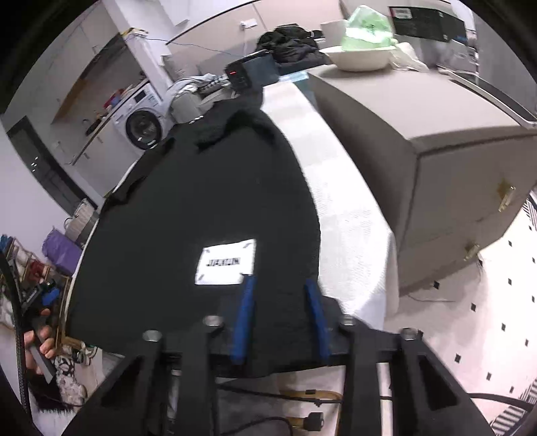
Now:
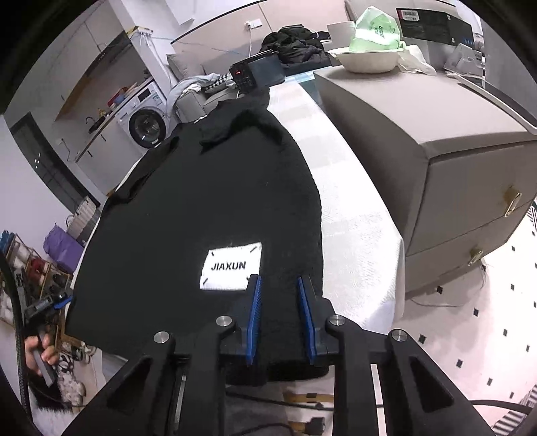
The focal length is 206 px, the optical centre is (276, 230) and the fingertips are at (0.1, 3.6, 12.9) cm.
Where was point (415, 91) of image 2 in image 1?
[407, 88]
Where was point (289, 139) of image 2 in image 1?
[282, 138]
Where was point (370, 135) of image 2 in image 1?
[361, 133]
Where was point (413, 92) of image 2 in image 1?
[405, 89]
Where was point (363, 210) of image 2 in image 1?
[353, 206]
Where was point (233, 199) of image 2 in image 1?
[229, 197]
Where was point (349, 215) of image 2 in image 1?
[339, 212]
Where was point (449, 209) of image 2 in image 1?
[442, 203]
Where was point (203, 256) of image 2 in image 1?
[198, 253]
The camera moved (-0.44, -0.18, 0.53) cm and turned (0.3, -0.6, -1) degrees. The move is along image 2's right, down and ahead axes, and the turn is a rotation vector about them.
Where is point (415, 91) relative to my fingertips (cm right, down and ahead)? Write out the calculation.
In image 1: (407, 88)
Lens distortion: too large to triangulate
Depth ~ 16.2 cm
Right of the camera ~ 16.8 cm
Down from the camera ~ -16.8 cm
From the fingertips = (right, down, depth) - fingertips = (16.8, -16.8, 16.2) - (0.1, 3.6, 12.9) = (16.7, -20.4, 3.3) cm
Between the fingers? no
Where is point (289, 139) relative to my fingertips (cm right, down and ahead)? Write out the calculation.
In image 1: (282, 138)
Lens distortion: small
With the camera's turn undone = (282, 138) rotated by (-0.3, 0.6, 1) degrees = (286, 139)
Shift in x = 286 - 289 = -3 px, too small to triangulate
Depth ~ 24.0 cm
Right of the camera ~ 1.7 cm
Down from the camera ~ -11.4 cm
From the fingertips = (right, down, depth) - fingertips = (1.7, -11.4, 24.0) - (0.1, 3.6, 12.9) = (1.6, -15.0, 11.1) cm
Between the fingers? no
